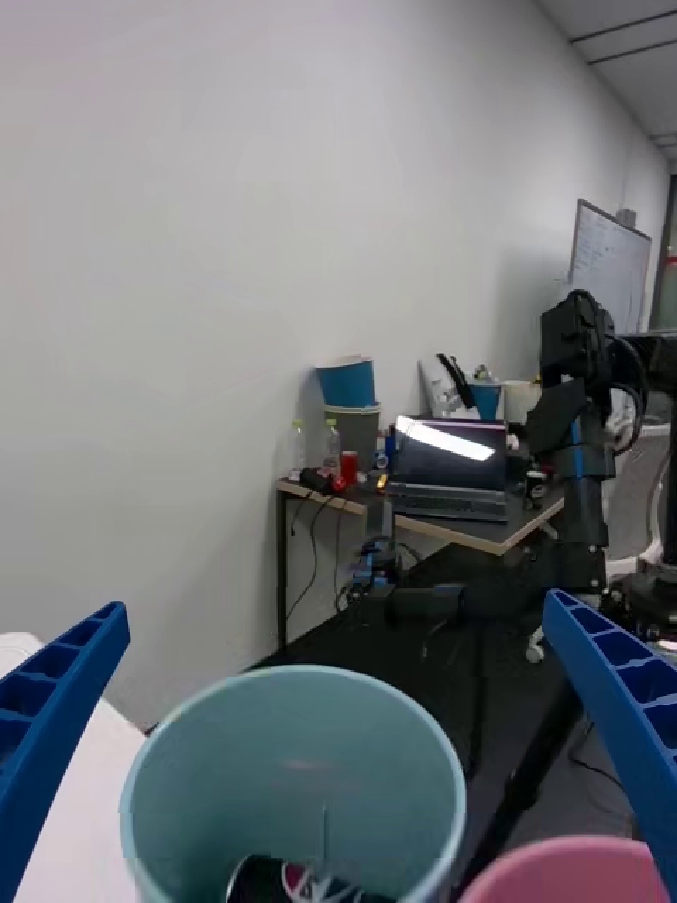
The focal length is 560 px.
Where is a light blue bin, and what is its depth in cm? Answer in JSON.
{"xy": [394, 797], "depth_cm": 31.6}
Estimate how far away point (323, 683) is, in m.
0.345
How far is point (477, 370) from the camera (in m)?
2.701
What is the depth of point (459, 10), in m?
2.187
